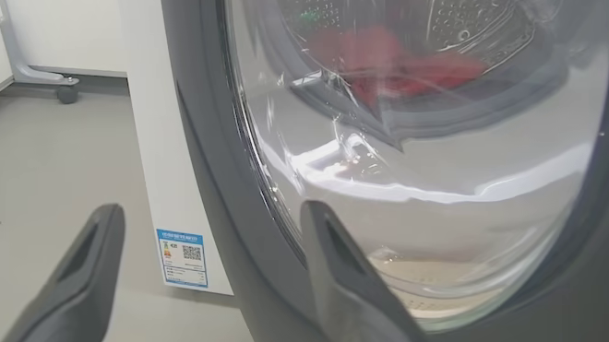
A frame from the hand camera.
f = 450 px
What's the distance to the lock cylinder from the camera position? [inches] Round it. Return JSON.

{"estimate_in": null}

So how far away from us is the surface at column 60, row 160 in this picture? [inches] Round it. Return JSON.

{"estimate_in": 28}

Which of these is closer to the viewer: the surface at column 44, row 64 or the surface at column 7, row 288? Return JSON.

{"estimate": "surface at column 7, row 288"}

